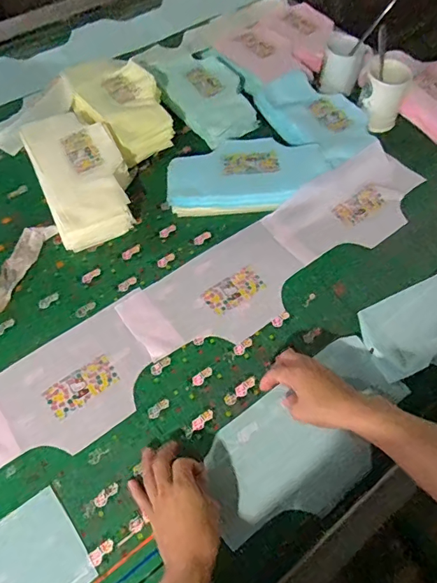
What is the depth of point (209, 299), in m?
0.73
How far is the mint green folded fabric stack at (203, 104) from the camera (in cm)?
96.2
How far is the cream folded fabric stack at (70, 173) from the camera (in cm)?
82.1
